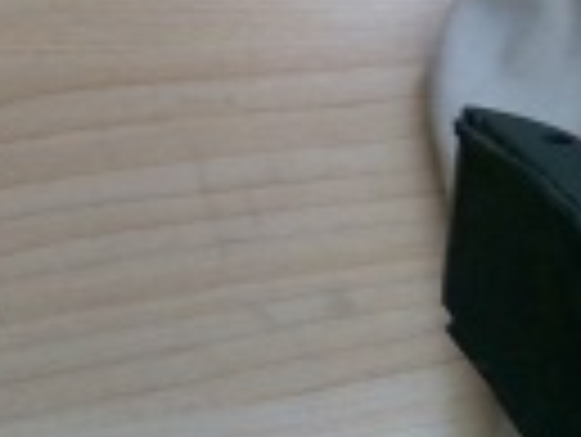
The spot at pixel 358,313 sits 7.8 in from the camera.
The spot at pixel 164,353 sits 7.2 in from the camera.
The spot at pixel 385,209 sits 8.5 in from the camera.
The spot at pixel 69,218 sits 7.6 in from the camera.
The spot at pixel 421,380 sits 7.6 in from the camera.
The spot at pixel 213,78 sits 8.8 in from the camera.
